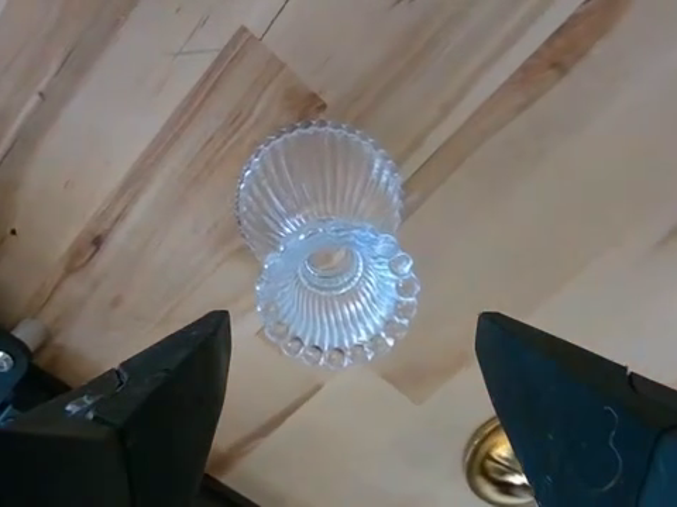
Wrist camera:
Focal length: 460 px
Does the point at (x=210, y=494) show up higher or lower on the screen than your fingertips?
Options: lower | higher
lower
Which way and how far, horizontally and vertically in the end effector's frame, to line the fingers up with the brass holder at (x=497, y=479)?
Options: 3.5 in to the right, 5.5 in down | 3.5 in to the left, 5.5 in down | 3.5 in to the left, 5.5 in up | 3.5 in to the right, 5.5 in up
3.5 in to the right, 5.5 in down
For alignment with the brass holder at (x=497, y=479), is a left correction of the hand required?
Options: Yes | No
No
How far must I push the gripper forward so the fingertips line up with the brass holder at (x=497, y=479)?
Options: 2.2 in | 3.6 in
3.6 in
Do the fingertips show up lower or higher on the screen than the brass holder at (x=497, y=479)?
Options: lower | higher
higher
